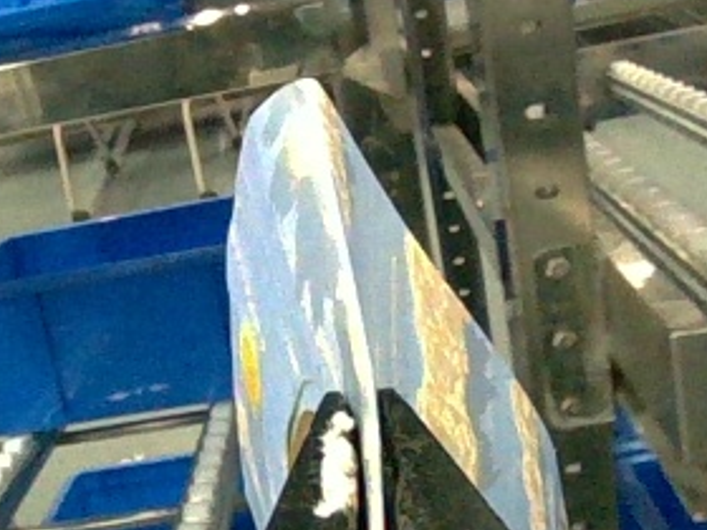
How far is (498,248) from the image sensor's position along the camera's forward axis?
2.034 ft

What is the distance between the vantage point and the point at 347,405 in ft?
0.306

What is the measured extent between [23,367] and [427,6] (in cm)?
58.8

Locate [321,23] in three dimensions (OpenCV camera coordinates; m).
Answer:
(-0.016, -0.123, 0.511)

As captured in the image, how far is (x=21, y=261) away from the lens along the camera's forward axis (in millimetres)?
1314

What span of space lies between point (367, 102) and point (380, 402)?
44.9cm

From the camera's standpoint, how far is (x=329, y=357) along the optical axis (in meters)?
0.108

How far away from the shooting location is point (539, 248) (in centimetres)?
60.9

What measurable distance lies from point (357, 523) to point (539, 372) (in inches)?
22.46

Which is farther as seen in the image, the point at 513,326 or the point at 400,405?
the point at 513,326

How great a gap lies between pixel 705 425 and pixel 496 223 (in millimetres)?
164

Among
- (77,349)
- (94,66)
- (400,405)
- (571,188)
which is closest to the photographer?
(400,405)

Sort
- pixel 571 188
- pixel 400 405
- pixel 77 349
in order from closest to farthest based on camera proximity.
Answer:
pixel 400 405 < pixel 571 188 < pixel 77 349

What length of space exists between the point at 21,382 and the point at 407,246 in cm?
100.9

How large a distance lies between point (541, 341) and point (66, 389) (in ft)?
2.022

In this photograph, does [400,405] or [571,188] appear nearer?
[400,405]

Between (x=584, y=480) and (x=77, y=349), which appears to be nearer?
(x=584, y=480)

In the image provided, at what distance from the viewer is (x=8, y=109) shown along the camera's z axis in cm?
50.4

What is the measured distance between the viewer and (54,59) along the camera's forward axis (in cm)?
49.6

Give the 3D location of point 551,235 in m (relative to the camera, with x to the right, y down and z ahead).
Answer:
(0.115, -0.018, 0.606)

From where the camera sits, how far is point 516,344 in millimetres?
639

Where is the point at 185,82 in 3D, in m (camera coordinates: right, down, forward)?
(-0.085, -0.094, 0.510)

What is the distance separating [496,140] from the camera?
1.908 ft
